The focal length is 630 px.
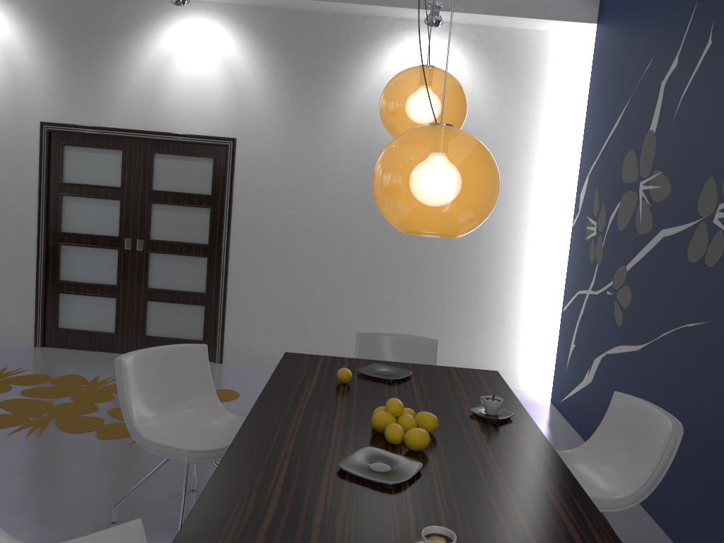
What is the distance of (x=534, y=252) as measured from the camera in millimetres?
5644

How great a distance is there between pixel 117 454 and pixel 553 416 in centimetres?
333

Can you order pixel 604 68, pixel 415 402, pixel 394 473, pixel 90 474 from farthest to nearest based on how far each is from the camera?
pixel 604 68 > pixel 90 474 > pixel 415 402 > pixel 394 473

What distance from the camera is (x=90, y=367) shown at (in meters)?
5.35

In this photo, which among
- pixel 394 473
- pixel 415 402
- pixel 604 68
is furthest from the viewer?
pixel 604 68

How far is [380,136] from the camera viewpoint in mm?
5559

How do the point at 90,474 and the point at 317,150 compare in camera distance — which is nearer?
the point at 90,474

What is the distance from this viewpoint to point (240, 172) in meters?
5.62

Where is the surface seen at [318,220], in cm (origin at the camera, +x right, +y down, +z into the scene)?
(-39, -46, 565)

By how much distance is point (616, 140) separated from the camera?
4.48 meters

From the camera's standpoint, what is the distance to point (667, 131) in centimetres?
370

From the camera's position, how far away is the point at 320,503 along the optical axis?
171cm

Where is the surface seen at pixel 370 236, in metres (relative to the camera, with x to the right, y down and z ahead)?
(0.08, -0.32, 5.66)

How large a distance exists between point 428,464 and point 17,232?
509cm

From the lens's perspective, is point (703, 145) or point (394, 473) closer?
point (394, 473)

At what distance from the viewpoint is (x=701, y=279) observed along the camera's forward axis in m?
3.18

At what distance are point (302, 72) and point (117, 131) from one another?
1.73 metres

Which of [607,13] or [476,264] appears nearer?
[607,13]

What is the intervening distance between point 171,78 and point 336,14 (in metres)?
1.55

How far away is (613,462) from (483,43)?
3.85m

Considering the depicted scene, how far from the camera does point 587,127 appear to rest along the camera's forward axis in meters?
5.15

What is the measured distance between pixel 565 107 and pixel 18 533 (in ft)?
16.4

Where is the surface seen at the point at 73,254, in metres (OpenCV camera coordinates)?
(-2.65, -0.16, 5.77)
